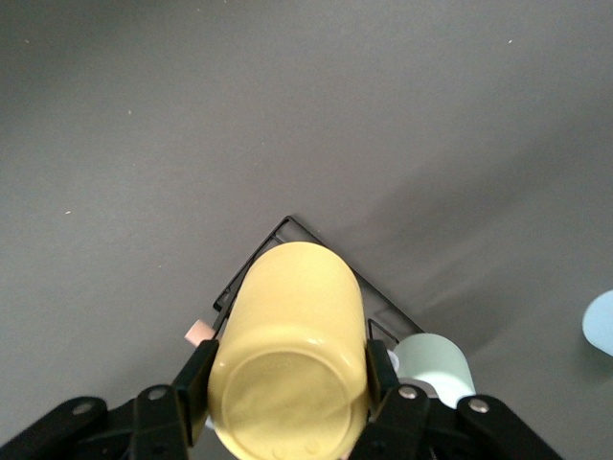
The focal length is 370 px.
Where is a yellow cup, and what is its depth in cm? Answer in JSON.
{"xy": [288, 395], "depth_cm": 13.5}
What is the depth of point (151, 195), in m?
0.389
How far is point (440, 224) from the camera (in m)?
0.395
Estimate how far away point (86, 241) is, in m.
0.399
